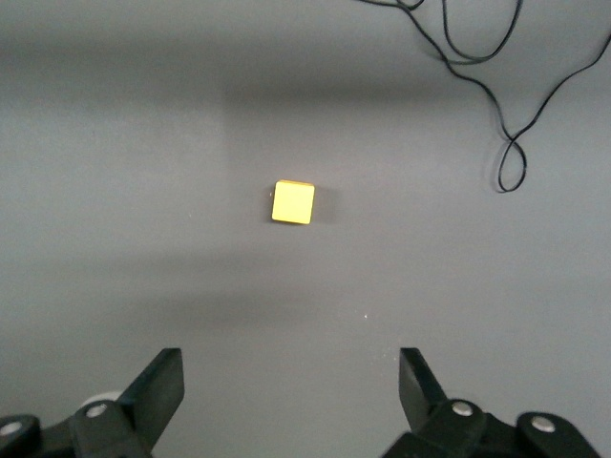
(1) Tell me the distance from the camera to the spot at 88,67. (Unit: inches)
Solution: 20
(2) hey which is further back, the spot at 515,431 or the spot at 181,307
Solution: spot at 181,307
(3) Taking 12 inches as the threshold, is the spot at 583,359 beyond it from the camera? Answer yes or no.
Solution: Yes
(4) I need to know: is the spot at 223,407 over 14 inches from the camera? Answer yes or no.
Solution: Yes
